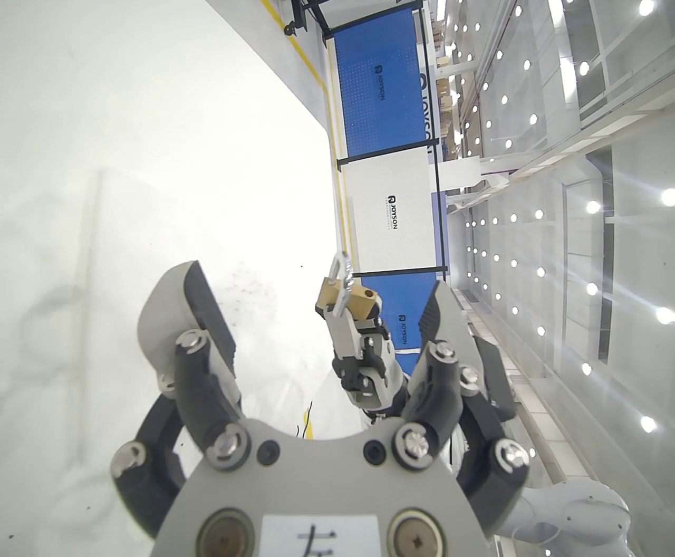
**Question:** Estimate the real-world distance between the surface at column 209, row 440 and the surface at column 387, row 102. I need it in meters.
**Answer:** 3.17 m

**Question:** How far off is the surface at column 359, row 59 from whoever took this picture? I need it in meters.
**Answer:** 2.55 m

**Question:** For the log: distance between the surface at column 581, row 151 and the surface at column 315, row 26? I need it in meters.
**Answer:** 4.03 m

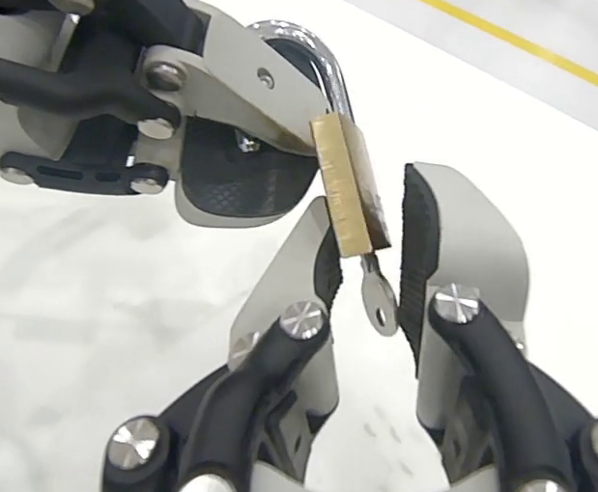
**Question:** Estimate the real-world distance between the surface at column 580, row 17 and the surface at column 593, row 0. I need it in meters.
**Answer:** 0.26 m

**Question:** How far off is the surface at column 256, row 297 from whoever took this picture? I need it in meters.
**Answer:** 0.10 m

**Question:** For the log: distance between the surface at column 109, row 79 and the surface at column 150, row 250? I need it in meters.
**Answer:** 0.19 m

